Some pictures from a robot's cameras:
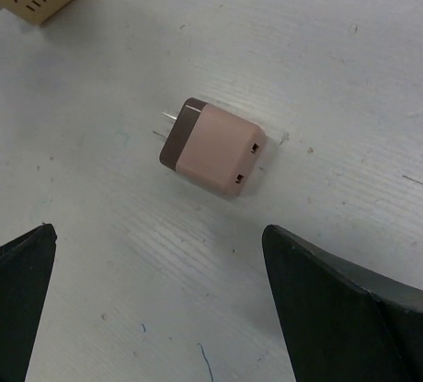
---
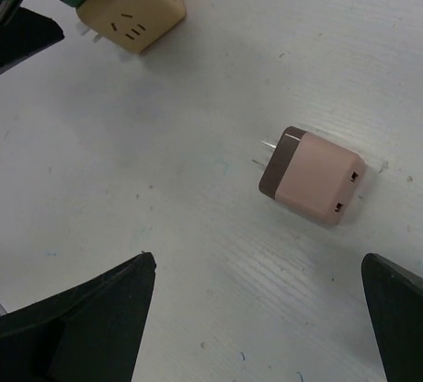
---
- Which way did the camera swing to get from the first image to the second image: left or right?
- left
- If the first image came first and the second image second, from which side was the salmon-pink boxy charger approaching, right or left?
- left
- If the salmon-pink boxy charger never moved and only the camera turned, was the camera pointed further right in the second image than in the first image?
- no
